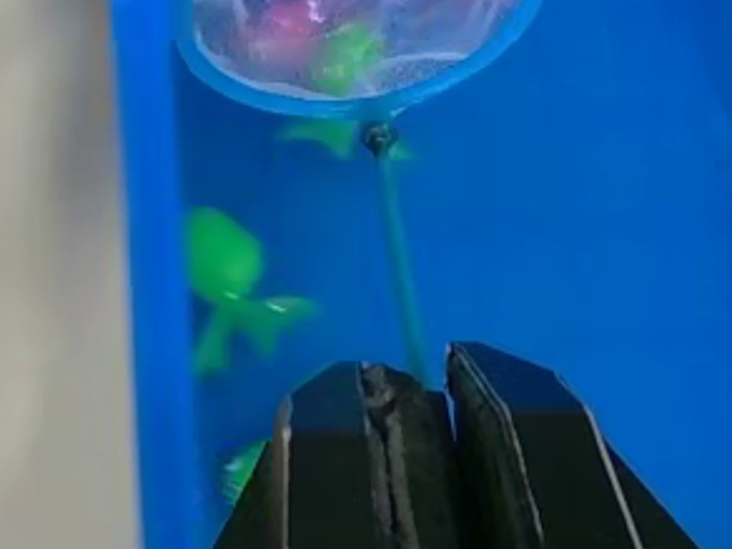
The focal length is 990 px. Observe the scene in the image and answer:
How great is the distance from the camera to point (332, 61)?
0.197m

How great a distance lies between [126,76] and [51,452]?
0.097 m

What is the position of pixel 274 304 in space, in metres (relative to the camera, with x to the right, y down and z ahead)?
(-0.022, 0.007, 0.242)

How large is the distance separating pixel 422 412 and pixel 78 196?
0.198 meters

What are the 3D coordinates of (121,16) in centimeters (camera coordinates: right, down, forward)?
(-4.8, -5.1, 19.8)

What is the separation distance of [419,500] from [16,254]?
0.204 metres

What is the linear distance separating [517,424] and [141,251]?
0.123 m

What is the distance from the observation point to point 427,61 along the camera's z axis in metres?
0.193

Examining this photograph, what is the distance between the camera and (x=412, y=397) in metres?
0.082

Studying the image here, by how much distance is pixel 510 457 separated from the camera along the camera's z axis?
0.226ft

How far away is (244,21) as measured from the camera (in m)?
0.201

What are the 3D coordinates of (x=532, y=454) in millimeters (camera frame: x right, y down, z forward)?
(12, 13, 69)

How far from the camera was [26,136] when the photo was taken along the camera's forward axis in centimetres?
26.2

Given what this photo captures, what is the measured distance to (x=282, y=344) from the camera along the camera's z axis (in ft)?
0.786

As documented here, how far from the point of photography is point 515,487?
67mm

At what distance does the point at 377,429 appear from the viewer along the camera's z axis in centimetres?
7.6
